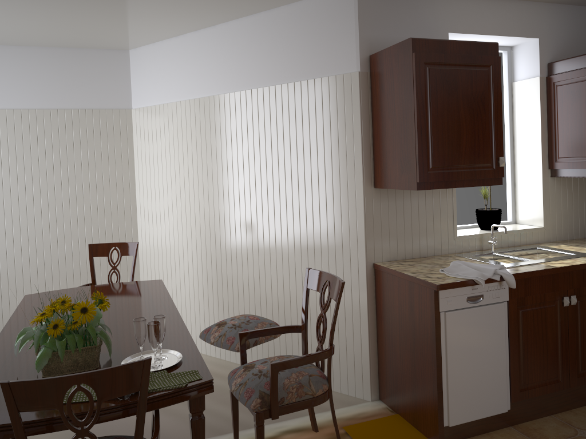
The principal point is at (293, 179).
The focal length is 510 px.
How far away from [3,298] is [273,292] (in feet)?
7.29

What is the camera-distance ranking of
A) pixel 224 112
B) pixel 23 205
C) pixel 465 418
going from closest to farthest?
pixel 465 418, pixel 224 112, pixel 23 205

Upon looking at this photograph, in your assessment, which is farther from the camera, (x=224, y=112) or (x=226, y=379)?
(x=224, y=112)

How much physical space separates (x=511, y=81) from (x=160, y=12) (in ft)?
8.21

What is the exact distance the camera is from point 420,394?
2.60 m

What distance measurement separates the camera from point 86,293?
2.76 meters

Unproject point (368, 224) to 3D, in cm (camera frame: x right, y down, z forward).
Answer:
(45, 27, 298)

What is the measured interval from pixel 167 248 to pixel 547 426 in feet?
9.31

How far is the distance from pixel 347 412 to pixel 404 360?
0.47 metres

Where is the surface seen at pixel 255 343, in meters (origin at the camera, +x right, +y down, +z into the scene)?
(-0.19, 0.83, 2.55)

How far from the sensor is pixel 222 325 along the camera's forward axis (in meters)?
2.63

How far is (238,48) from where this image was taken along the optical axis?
352 cm

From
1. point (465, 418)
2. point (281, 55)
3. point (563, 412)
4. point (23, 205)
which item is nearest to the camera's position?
point (465, 418)

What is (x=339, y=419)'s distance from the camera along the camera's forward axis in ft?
9.20

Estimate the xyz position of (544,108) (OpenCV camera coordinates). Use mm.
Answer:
(1708, -481, 3436)

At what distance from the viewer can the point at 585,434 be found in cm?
253

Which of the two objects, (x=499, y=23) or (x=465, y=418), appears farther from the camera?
(x=499, y=23)

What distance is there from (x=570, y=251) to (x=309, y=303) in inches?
64.0

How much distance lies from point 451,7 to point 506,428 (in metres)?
2.43

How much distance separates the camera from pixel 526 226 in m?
3.50

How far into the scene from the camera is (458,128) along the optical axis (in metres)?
2.64

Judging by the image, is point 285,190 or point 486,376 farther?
point 285,190

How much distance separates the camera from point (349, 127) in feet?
9.82
